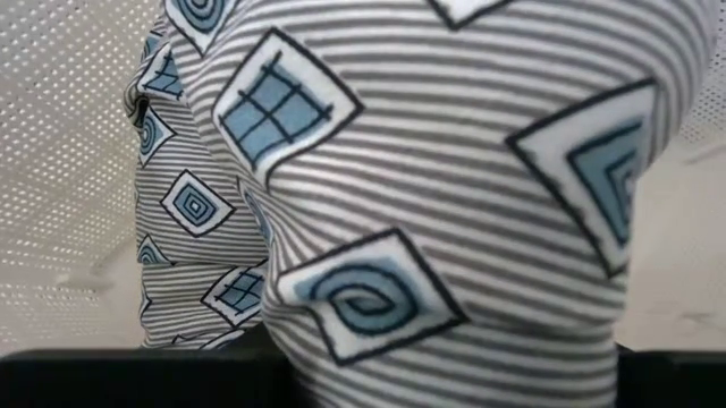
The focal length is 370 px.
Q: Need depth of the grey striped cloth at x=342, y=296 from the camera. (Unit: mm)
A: 54 mm.
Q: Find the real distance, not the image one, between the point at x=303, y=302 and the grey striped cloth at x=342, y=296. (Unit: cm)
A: 0.7 cm.
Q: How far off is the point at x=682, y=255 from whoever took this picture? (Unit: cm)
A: 21.9 cm.
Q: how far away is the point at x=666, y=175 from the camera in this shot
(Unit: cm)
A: 23.4 cm.
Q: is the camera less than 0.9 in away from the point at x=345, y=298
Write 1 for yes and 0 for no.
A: 0
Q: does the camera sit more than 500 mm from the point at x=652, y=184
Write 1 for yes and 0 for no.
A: 0
